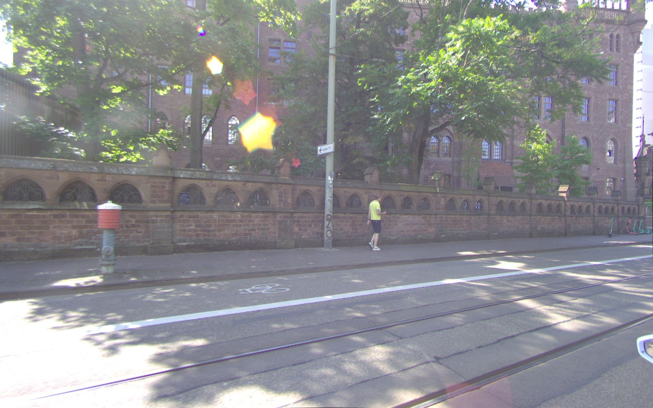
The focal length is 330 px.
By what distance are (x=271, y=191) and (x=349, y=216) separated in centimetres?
298

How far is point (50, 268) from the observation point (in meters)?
6.68

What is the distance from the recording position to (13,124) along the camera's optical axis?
9053 mm

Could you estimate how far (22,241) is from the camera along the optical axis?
24.3 feet

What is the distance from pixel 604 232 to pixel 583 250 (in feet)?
34.4

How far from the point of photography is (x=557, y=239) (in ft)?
51.4

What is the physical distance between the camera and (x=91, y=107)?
33.7 ft

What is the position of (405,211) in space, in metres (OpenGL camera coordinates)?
(3.00, -0.20, -13.17)

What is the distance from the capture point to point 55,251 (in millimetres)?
7679

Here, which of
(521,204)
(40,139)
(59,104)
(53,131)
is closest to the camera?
(53,131)

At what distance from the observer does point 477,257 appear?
33.9 ft

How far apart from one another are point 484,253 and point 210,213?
29.6ft

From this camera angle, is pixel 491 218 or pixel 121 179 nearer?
pixel 121 179

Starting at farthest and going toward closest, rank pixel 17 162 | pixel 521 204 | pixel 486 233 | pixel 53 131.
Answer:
pixel 521 204 > pixel 486 233 > pixel 53 131 > pixel 17 162

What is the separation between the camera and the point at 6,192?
29.2ft

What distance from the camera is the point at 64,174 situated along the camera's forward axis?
7767 mm

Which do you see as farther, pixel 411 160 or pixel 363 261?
pixel 411 160

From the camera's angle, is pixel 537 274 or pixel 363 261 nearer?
pixel 537 274

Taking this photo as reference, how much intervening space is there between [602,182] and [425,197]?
30.5 meters

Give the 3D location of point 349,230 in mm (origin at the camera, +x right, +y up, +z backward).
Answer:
(711, -817, -11844)

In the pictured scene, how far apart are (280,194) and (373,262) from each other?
3.58 m

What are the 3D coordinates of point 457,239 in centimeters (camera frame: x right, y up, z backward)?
(530, -132, -1385)

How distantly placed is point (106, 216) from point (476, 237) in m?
13.9
